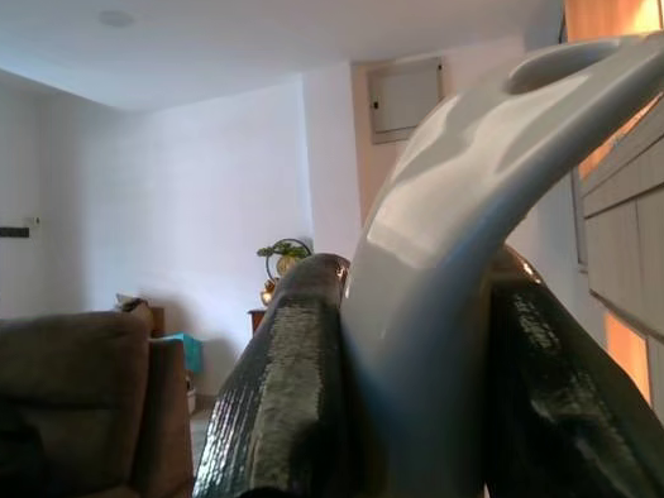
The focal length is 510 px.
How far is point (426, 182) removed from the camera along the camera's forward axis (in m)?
0.064

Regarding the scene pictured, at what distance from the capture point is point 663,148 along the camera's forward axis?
1009 mm

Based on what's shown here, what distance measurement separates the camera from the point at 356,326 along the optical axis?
66 mm

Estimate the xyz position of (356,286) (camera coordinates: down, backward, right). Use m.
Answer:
(0.005, -0.067, 0.003)

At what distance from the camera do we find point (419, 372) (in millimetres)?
62

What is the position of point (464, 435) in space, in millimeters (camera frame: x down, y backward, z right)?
(24, -66, 17)

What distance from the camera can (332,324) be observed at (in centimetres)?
6.8

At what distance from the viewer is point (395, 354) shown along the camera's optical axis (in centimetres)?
6.3

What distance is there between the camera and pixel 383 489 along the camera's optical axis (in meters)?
0.071

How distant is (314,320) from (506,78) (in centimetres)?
4.3

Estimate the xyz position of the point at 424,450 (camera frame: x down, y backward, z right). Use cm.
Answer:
(2.6, -6.7, 1.2)

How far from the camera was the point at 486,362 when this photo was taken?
6.4 centimetres

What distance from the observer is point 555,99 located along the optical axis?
0.203ft
